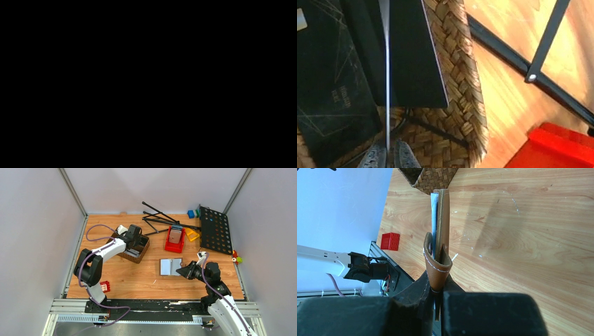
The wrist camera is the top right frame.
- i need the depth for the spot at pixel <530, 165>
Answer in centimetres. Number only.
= 35.3
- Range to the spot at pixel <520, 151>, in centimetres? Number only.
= 37.1
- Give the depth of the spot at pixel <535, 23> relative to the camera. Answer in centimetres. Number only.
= 34.3
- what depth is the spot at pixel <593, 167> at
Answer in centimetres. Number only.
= 32.0
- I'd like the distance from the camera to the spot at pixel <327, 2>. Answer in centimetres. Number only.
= 20.5
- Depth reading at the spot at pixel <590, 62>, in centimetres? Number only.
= 42.5
